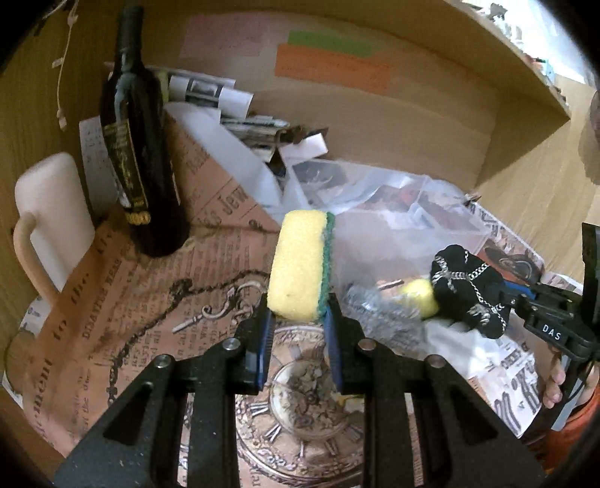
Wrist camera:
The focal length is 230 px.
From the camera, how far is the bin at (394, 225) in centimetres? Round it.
34 centimeters.
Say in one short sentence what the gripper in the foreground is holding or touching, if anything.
The gripper is holding a yellow and green sponge.
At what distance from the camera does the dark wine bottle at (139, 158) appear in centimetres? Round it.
17 centimeters.
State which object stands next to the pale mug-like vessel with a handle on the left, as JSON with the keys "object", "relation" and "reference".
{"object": "dark glass bottle", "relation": "next to", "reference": "pale vessel with a handle"}
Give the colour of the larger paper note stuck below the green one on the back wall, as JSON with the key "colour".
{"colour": "orange"}
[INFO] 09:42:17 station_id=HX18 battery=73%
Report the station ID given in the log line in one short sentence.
The station ID is HX18.
